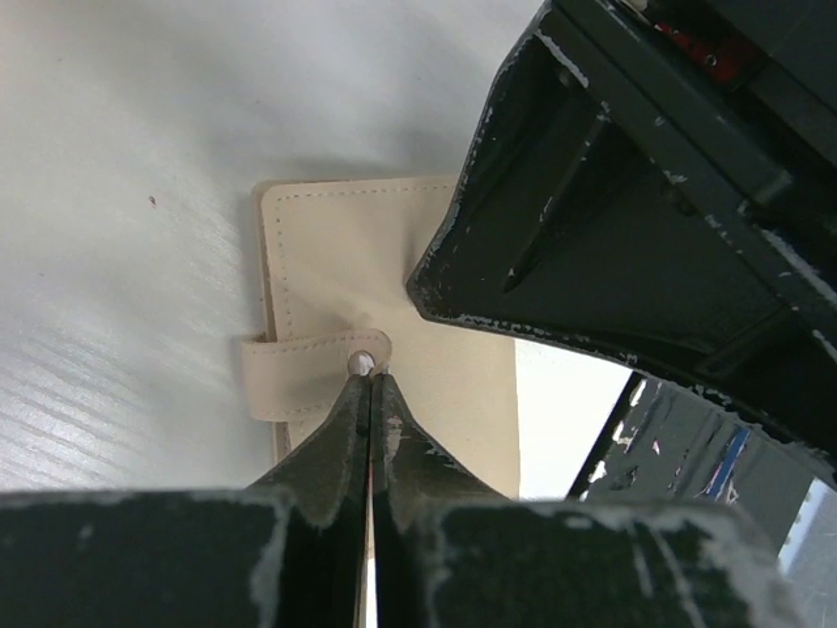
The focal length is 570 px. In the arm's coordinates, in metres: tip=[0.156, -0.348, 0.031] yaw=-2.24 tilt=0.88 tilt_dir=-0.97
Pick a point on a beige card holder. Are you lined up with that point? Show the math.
Beige card holder: pixel (348, 229)
Going straight down, the gripper lands at: (345, 373)
Offset right in the image ≈ -0.004 m
Offset up in the image ≈ 0.041 m
Image right, in the arm's axes = (cos(yaw), sin(yaw)) = (cos(-2.24), sin(-2.24)) = (-0.620, -0.784)
Image up, in the arm's axes = (-sin(yaw), cos(yaw)) = (0.784, -0.620)
Move = offset right × image right + offset up × image up = -0.004 × (-0.620, -0.784) + 0.041 × (0.784, -0.620) = (0.035, -0.022) m
Goal = tip + move = (0.156, -0.348) + (0.035, -0.022) = (0.191, -0.370) m
Length of the move = √(0.035² + (-0.022)²) = 0.041 m
Lined up (within 0.02 m)? 0.041 ≥ 0.02, so no
